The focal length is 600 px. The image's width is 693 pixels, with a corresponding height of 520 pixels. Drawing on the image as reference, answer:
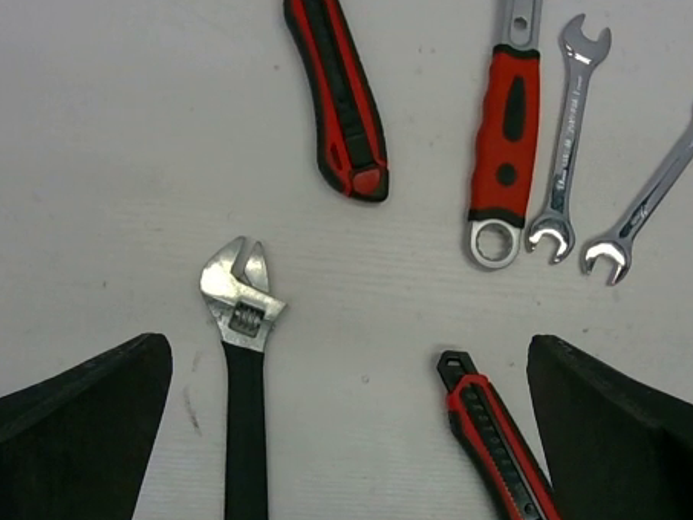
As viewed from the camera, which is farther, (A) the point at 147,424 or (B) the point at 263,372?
(B) the point at 263,372

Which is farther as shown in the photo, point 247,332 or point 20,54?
point 20,54

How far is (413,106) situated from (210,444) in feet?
0.742

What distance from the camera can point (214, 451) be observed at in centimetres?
32.5

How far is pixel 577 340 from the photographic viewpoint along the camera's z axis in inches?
13.62

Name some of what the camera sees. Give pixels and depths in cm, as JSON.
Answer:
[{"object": "black-handled wrench", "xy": [244, 429], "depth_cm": 32.0}, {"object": "red knife", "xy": [508, 473], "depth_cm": 31.7}]

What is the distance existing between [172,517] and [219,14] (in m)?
0.286

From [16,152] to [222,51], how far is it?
0.129 meters

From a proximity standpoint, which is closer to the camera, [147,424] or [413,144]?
[147,424]

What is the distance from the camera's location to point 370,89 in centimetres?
34.5

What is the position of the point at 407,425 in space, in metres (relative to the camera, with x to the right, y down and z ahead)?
(0.035, 0.094, 0.333)

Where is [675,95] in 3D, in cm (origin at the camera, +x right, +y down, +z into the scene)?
(20.8, -10.4, 37.0)

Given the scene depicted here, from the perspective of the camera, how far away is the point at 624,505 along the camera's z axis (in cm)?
9.1

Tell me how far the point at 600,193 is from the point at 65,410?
334 millimetres

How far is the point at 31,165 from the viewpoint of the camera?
340 mm

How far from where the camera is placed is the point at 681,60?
37.4cm

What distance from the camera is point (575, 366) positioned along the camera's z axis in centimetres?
11.4

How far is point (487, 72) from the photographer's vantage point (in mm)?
364
